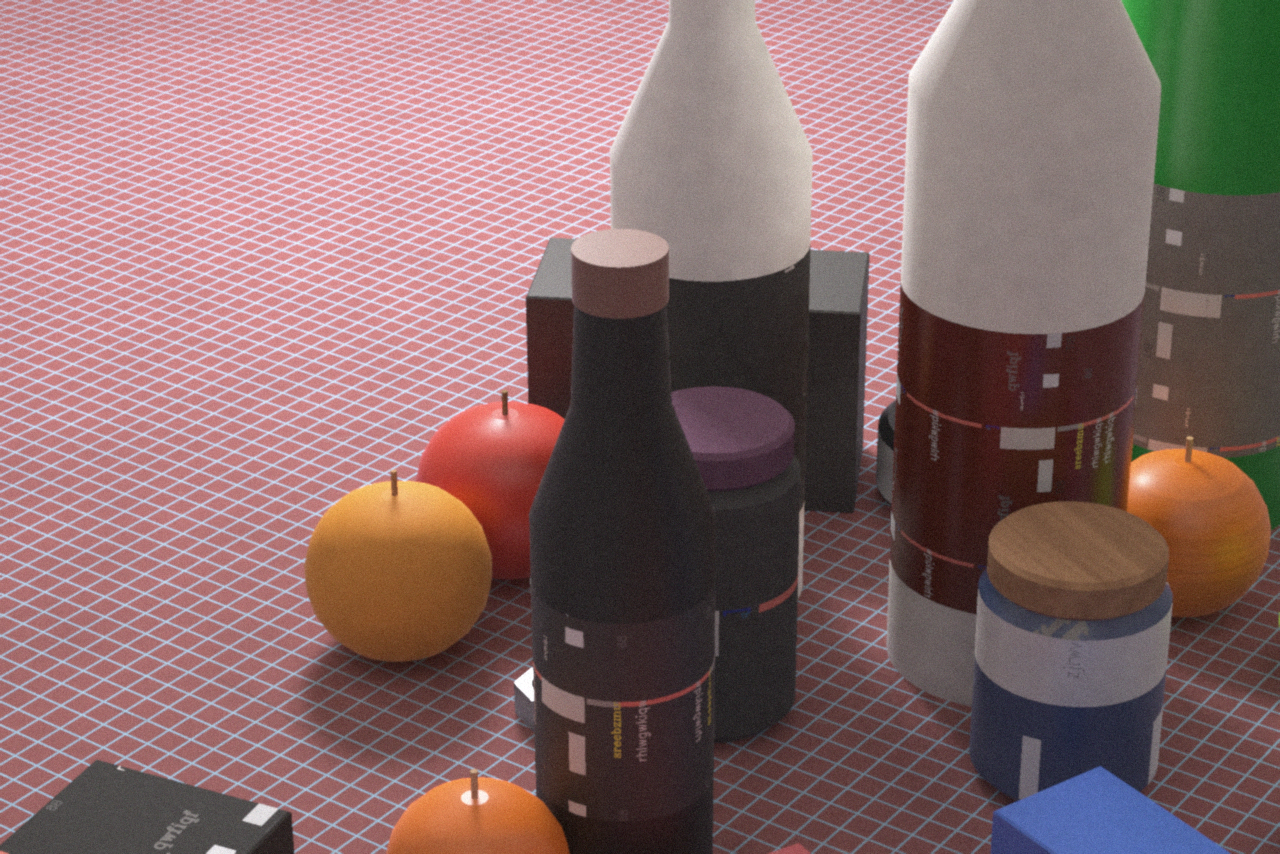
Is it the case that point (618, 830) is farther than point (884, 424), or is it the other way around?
point (884, 424)

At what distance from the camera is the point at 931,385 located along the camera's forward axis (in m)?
1.02

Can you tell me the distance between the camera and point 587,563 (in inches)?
35.11

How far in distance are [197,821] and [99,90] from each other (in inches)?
31.99

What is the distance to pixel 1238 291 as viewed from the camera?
1128 mm

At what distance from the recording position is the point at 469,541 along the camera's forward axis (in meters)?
1.08

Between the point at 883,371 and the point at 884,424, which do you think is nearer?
the point at 884,424

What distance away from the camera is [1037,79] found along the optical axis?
3.158 ft

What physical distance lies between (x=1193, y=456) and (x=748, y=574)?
0.684ft

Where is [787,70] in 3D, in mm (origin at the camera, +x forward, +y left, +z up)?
(1699, -88, 212)

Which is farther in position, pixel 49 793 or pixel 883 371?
pixel 883 371

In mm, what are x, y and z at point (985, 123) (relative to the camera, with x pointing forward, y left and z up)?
(967, -117, 103)

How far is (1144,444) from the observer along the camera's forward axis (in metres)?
1.17

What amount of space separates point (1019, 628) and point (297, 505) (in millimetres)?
366

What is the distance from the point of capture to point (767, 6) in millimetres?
1806

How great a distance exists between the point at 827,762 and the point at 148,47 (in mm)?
871

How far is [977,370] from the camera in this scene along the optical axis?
1008mm
